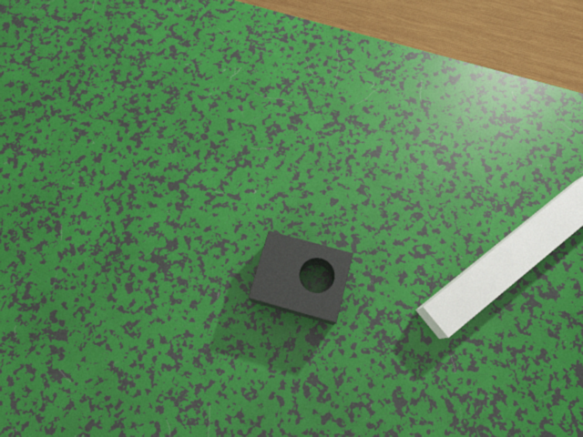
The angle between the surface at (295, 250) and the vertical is 90 degrees.
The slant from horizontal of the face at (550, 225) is 0 degrees.
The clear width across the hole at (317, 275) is 2.9 cm.
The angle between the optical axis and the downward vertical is 18 degrees.
